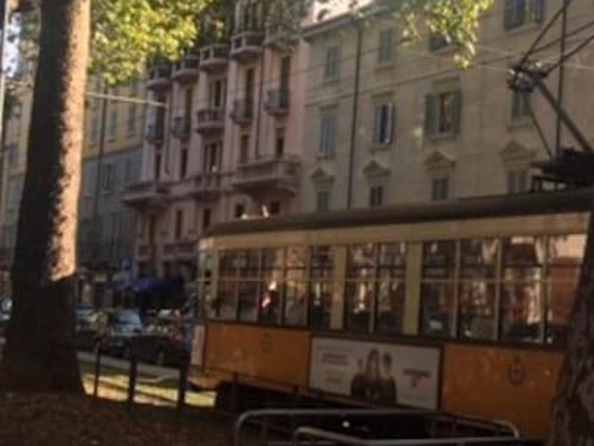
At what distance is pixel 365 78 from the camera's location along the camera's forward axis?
4504 cm

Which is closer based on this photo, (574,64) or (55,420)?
(55,420)

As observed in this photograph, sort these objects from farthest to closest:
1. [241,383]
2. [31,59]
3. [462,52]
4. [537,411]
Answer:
[31,59]
[462,52]
[241,383]
[537,411]

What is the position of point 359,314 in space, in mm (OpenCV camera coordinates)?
(793, 1152, 15110)

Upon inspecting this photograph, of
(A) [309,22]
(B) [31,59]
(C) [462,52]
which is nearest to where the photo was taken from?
(C) [462,52]

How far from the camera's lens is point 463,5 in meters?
24.9

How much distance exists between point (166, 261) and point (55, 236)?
140 feet

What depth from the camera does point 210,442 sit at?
535 inches

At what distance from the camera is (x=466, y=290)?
43.5 feet

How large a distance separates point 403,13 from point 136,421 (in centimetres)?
1347

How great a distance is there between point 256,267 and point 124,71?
1875 cm

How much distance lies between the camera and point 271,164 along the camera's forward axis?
49.9m

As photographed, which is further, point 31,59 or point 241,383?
point 31,59

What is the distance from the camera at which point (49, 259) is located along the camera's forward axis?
59.2 feet

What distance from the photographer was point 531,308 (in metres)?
12.2

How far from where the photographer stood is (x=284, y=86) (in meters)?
51.3

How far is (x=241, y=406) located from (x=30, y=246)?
154 inches

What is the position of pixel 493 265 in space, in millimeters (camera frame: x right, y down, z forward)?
(2132, 467, 12847)

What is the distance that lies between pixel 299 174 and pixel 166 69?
54.7ft

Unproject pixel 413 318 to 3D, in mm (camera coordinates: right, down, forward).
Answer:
(1383, 1132, 14074)

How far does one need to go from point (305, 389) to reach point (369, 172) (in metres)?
28.0

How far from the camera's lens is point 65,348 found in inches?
709

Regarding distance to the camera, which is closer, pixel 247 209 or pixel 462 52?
pixel 462 52
